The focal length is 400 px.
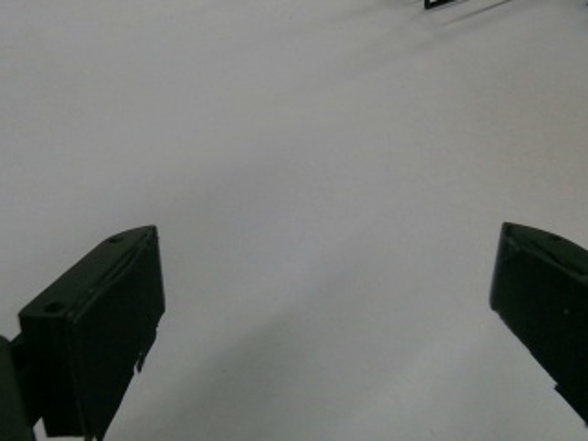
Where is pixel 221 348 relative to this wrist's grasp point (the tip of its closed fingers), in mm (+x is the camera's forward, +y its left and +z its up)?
(32, 34, -39)

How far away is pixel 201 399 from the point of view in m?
0.134

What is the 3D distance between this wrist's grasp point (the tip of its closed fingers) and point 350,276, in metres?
0.060

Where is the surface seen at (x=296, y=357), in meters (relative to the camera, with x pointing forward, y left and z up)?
(0.146, -0.001, -0.050)

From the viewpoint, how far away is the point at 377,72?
0.878 ft

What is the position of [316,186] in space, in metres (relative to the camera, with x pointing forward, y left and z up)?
(0.199, -0.011, 0.017)

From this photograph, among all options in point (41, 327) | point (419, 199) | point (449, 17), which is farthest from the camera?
point (449, 17)

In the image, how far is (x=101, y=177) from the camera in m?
0.190

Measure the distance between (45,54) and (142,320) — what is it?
0.804 feet

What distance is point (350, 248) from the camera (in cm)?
17.7

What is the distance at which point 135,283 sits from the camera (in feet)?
0.259

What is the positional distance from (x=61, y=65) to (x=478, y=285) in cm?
26.5

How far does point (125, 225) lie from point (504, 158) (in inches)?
7.93

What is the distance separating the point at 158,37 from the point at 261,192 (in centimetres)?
15.7

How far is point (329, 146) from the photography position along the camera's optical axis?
21.8 centimetres

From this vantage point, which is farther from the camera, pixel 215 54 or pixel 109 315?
pixel 215 54

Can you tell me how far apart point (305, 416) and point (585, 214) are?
173 millimetres

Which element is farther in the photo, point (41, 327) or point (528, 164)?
point (528, 164)

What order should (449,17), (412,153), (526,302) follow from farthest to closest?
1. (449,17)
2. (412,153)
3. (526,302)

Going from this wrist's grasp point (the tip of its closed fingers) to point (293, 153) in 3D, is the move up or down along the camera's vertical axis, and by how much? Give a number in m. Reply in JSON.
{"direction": "up", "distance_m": 0.043}

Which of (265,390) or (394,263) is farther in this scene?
(394,263)

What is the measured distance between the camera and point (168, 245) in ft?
0.559

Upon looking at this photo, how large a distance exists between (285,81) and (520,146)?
0.476 feet

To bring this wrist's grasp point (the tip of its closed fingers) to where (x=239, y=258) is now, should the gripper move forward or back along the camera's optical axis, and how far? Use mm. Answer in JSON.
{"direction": "forward", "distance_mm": 56}

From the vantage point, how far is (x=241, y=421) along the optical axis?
0.430 ft

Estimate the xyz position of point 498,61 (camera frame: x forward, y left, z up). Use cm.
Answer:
(29.0, -14.8, 11.5)

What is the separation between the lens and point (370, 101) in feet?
0.809
